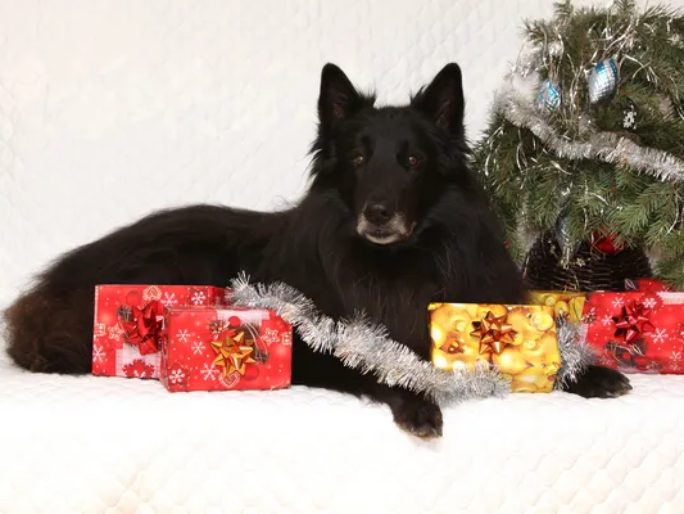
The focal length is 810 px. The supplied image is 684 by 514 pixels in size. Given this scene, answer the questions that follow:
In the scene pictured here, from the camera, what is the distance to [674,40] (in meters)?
2.48

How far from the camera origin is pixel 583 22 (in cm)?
244

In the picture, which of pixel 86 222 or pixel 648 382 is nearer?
pixel 648 382

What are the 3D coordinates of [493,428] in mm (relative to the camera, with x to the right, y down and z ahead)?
(320, 363, 1721)

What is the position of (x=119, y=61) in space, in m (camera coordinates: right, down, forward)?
(-0.78, -0.68, 2.83)

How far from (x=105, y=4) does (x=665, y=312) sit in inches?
82.6

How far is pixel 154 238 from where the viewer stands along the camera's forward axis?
94.3 inches

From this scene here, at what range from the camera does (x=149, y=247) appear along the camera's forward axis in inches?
93.6

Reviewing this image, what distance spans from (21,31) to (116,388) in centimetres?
158

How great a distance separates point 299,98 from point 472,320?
1291mm

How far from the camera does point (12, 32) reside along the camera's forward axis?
2.83 m

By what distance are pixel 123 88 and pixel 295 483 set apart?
5.60 ft

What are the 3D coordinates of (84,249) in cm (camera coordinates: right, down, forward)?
(-78, -2, 244)

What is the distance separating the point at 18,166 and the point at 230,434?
5.24 feet

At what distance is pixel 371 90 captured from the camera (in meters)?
2.78

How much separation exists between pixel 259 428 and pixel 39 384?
0.57 metres

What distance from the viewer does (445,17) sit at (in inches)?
116

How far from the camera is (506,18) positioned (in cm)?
295

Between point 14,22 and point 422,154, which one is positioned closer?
point 422,154

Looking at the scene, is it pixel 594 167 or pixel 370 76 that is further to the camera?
pixel 370 76

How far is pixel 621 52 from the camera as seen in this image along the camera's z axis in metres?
2.39

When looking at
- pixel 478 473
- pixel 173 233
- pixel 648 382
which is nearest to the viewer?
pixel 478 473

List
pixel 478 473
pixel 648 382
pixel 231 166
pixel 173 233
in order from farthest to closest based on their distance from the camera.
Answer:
1. pixel 231 166
2. pixel 173 233
3. pixel 648 382
4. pixel 478 473
